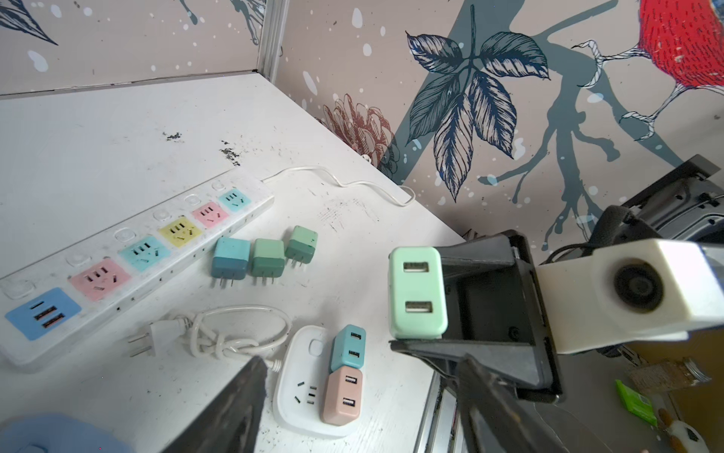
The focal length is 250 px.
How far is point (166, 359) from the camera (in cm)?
26.2
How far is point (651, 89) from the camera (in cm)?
41.2
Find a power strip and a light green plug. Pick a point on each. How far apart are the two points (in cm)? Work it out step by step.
Power strip: pixel (69, 293), depth ≈ 23.8 cm
Light green plug: pixel (267, 255), depth ≈ 35.3 cm
Gap in the image plane ≈ 14.6 cm
Depth gap = 35.3 − 23.8 = 11.5 cm
Straight-line distance = √(gap in the image plane² + depth gap²) = √(14.6² + 11.5²) = 18.6 cm
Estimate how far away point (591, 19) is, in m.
0.403
